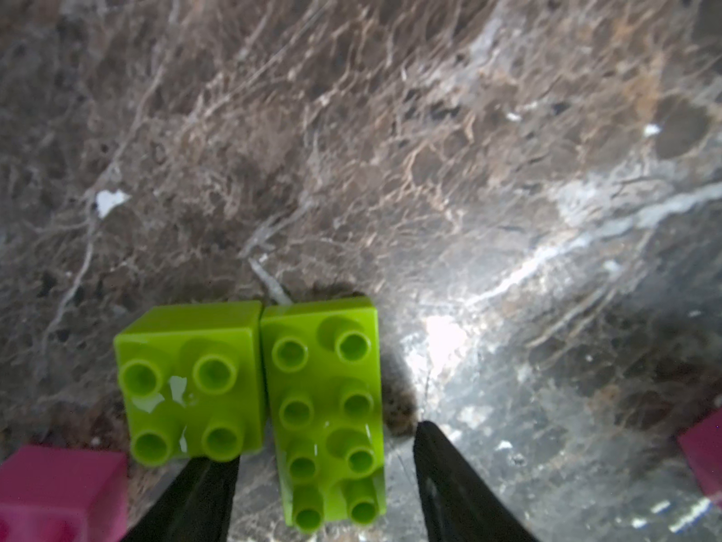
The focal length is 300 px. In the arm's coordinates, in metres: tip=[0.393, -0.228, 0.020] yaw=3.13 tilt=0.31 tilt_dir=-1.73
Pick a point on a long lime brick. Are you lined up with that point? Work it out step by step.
Long lime brick: at (327, 412)
Spot straight below the gripper: (321, 435)
Offset right in the image ~ 0.001 m
Offset up in the image ~ 0.014 m
Image right, in the arm's axes = (cos(yaw), sin(yaw)) = (cos(3.13), sin(3.13)) = (-1.000, 0.012)
Image up, in the arm's axes = (-sin(yaw), cos(yaw)) = (-0.012, -1.000)
Move = offset right * image right + offset up * image up = 0.001 * (-1.000, 0.012) + 0.014 * (-0.012, -1.000) = (-0.001, -0.014) m
Goal = tip + move = (0.393, -0.228) + (-0.001, -0.014) = (0.392, -0.242) m
Length of the move = sqrt((-0.001)**2 + (-0.014)**2) = 0.014 m
Lined up (within 0.02 m)? 0.014 < 0.02, so yes
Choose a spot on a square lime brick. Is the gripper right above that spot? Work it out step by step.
Square lime brick: at (191, 390)
Spot straight below the gripper: (321, 435)
Offset right in the image ~ -0.031 m
Offset up in the image ~ 0.026 m
Image right, in the arm's axes = (cos(yaw), sin(yaw)) = (cos(3.13), sin(3.13)) = (-1.000, 0.012)
Image up, in the arm's axes = (-sin(yaw), cos(yaw)) = (-0.012, -1.000)
Move = offset right * image right + offset up * image up = -0.031 * (-1.000, 0.012) + 0.026 * (-0.012, -1.000) = (0.031, -0.026) m
Goal = tip + move = (0.393, -0.228) + (0.031, -0.026) = (0.424, -0.254) m
Length of the move = sqrt(0.031**2 + (-0.026)**2) = 0.040 m
Lined up (within 0.02 m)? 0.040 >= 0.02, so no
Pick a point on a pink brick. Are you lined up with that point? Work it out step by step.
Pink brick: at (45, 492)
Spot straight below the gripper: (321, 435)
Offset right in the image ~ -0.075 m
Offset up in the image ~ -0.005 m
Image right, in the arm's axes = (cos(yaw), sin(yaw)) = (cos(3.13), sin(3.13)) = (-1.000, 0.012)
Image up, in the arm's axes = (-sin(yaw), cos(yaw)) = (-0.012, -1.000)
Move = offset right * image right + offset up * image up = -0.075 * (-1.000, 0.012) + (-0.005) * (-0.012, -1.000) = (0.075, 0.004) m
Goal = tip + move = (0.393, -0.228) + (0.075, 0.004) = (0.468, -0.224) m
Length of the move = sqrt(0.075**2 + 0.004**2) = 0.075 m
Lined up (within 0.02 m)? 0.075 >= 0.02, so no
